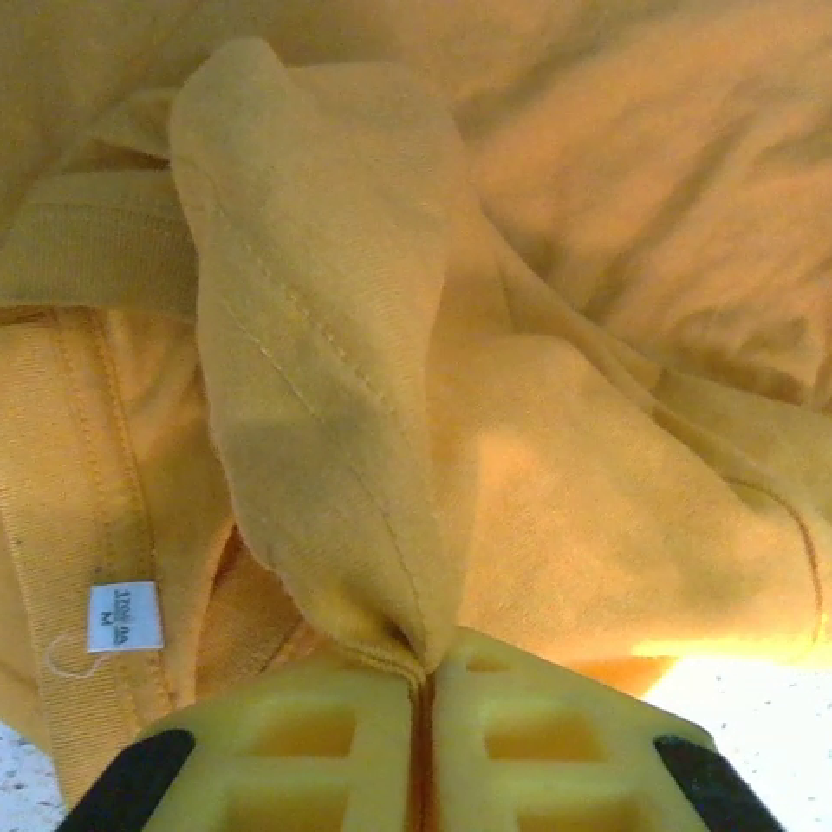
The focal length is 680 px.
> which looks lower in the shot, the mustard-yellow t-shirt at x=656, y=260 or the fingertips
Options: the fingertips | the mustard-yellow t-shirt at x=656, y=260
the fingertips
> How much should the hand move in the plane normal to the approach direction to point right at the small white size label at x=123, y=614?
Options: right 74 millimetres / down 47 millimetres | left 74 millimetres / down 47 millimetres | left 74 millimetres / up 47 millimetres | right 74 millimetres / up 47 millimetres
left 74 millimetres / down 47 millimetres
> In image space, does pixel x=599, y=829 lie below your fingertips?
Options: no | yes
yes
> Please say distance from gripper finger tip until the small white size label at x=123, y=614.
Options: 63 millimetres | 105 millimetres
105 millimetres
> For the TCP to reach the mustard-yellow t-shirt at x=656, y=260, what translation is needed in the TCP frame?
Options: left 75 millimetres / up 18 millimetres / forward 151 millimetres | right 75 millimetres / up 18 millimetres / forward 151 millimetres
right 75 millimetres / up 18 millimetres / forward 151 millimetres
